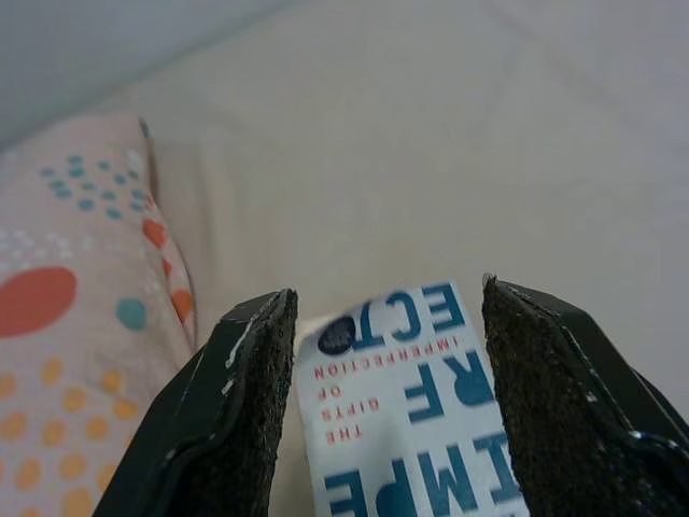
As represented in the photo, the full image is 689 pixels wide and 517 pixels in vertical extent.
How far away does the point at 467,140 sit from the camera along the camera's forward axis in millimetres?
438

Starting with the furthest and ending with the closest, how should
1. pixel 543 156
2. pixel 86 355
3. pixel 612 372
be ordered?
pixel 543 156
pixel 86 355
pixel 612 372

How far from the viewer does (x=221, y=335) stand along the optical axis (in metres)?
0.077

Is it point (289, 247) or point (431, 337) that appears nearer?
point (431, 337)

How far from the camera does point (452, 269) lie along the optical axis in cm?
36.6

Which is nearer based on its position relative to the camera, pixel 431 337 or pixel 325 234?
pixel 431 337

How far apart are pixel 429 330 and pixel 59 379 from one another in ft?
0.830

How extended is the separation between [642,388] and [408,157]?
0.407 meters

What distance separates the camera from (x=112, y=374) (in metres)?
0.289

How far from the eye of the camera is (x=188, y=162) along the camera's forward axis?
1.830ft

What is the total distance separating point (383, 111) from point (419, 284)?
0.762ft

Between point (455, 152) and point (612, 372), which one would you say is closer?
point (612, 372)

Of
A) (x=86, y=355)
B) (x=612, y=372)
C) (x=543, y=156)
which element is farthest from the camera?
(x=543, y=156)

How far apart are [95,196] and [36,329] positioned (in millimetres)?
154

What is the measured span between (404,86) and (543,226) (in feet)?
0.821

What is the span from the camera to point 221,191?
1.667ft

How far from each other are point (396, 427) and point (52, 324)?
0.248m

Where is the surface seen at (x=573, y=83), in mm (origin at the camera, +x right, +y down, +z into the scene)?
(231, -178, 437)

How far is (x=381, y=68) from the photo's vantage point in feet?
1.788

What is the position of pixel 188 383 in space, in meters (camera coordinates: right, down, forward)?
(-0.024, 0.019, 0.068)

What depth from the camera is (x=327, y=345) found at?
0.344 m

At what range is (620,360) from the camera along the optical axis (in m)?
0.067

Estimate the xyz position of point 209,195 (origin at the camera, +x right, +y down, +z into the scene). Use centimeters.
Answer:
(-15.8, -7.5, 51.1)
